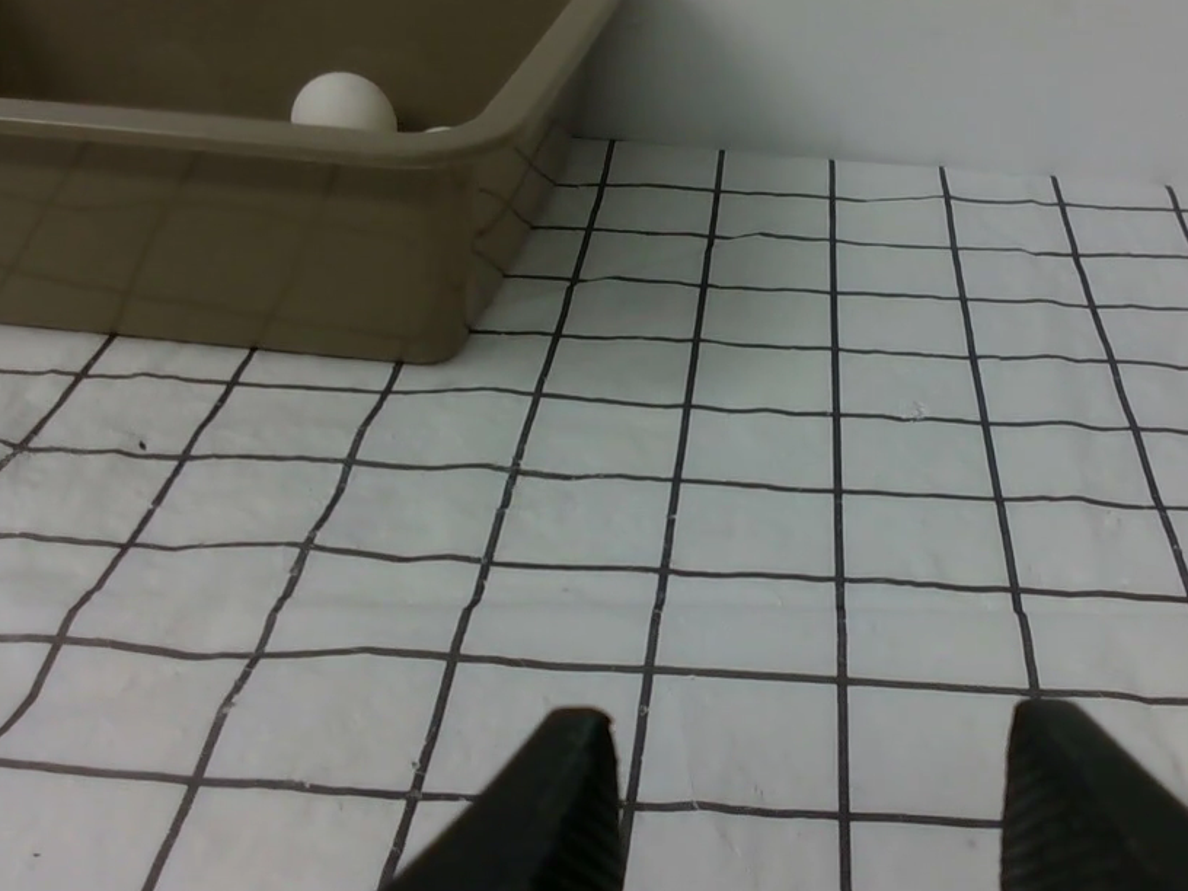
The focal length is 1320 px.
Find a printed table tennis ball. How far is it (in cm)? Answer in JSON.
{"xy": [339, 98], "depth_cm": 52.5}
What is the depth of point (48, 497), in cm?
37.7
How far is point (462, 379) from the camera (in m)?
0.435
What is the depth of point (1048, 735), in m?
0.106
